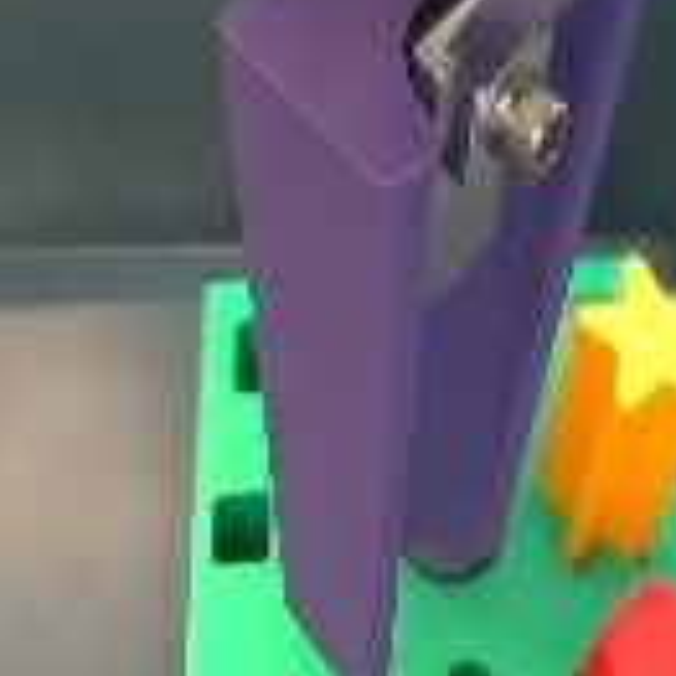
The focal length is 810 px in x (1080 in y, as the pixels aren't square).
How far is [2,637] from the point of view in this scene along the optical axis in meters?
0.404

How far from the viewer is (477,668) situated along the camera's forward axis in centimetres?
34.4

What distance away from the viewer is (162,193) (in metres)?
0.497

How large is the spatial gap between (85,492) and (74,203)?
142mm

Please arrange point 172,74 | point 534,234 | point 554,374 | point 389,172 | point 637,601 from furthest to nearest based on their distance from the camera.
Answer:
point 172,74 → point 554,374 → point 637,601 → point 534,234 → point 389,172

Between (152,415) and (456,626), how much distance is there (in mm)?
203

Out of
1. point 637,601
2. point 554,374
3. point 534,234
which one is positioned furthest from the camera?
point 554,374

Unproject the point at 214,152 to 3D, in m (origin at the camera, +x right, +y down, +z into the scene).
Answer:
(-0.074, -0.083, 0.482)

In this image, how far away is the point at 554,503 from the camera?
369mm

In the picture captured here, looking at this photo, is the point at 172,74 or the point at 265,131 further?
the point at 172,74

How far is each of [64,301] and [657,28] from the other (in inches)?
14.40

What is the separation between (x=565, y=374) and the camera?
12.42 inches

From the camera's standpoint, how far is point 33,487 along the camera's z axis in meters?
0.442

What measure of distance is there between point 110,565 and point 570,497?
0.234 metres

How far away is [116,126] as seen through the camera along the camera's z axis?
47.1 centimetres

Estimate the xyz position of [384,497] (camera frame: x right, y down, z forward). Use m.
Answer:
(0.009, 0.024, 0.161)

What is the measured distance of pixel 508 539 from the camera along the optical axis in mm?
368

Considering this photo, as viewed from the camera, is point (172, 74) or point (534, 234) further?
point (172, 74)

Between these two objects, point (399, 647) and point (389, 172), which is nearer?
point (389, 172)

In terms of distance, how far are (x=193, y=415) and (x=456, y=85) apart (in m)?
0.366

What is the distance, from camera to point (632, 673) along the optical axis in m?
0.285

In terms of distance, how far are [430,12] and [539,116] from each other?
0.080 feet

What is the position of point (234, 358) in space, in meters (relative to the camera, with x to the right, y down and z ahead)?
(-0.054, 0.008, 0.424)
